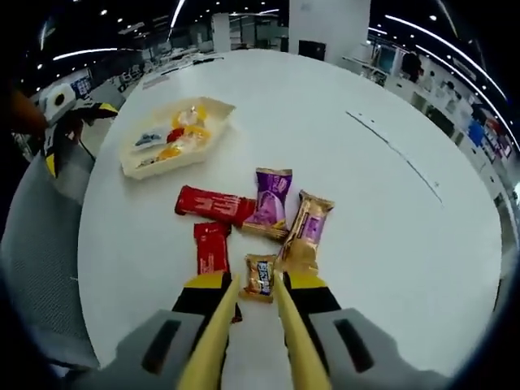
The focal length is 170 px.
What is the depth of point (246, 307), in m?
0.122
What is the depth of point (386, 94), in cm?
48.8
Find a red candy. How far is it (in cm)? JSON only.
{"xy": [223, 207], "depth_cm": 16.6}
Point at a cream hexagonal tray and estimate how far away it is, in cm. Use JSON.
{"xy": [152, 158], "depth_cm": 22.3}
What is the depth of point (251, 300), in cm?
12.6
